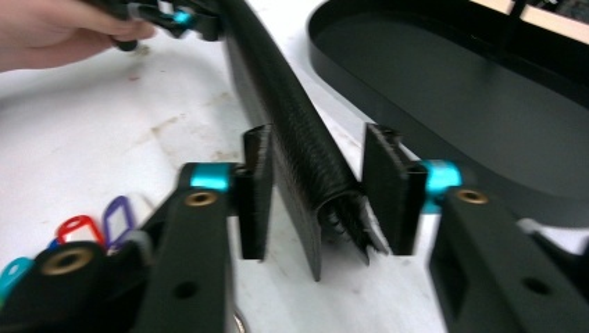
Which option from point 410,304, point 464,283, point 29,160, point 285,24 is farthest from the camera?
point 285,24

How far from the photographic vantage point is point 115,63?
1.107 feet

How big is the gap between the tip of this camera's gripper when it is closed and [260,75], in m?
0.084

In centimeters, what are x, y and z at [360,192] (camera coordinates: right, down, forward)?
(2.6, 1.0, 11.7)

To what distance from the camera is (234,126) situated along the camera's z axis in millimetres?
253

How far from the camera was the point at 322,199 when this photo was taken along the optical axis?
0.109m

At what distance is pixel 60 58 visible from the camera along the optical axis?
26.0 cm

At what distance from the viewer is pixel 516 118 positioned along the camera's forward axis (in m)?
0.228

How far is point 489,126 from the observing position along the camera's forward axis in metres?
0.225

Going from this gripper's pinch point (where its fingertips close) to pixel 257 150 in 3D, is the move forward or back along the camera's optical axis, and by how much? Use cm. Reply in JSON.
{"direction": "back", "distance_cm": 1.9}

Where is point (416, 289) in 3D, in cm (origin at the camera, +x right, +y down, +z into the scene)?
(6.6, 6.7, 16.2)

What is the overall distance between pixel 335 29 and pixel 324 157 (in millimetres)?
252

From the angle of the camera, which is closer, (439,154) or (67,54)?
(439,154)

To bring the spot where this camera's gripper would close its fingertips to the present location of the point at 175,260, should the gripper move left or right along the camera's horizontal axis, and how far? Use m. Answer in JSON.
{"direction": "left", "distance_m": 0.030}

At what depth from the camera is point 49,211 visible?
0.219m

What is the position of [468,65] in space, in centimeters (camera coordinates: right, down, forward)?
(15.7, -9.0, 27.0)

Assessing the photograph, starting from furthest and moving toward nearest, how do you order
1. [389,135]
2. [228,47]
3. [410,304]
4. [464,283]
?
1. [228,47]
2. [410,304]
3. [389,135]
4. [464,283]

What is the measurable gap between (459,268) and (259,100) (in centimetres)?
13.0

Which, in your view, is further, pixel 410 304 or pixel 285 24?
pixel 285 24

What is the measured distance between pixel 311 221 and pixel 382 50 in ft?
0.791

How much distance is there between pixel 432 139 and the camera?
19.2 cm

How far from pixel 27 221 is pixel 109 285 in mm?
226

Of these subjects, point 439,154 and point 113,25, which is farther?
point 113,25

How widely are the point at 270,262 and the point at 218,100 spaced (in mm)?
163

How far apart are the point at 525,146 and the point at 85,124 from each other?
0.362 m

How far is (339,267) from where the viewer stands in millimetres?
173

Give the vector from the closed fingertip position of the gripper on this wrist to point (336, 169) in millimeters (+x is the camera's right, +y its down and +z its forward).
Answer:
(8, -5, 5)
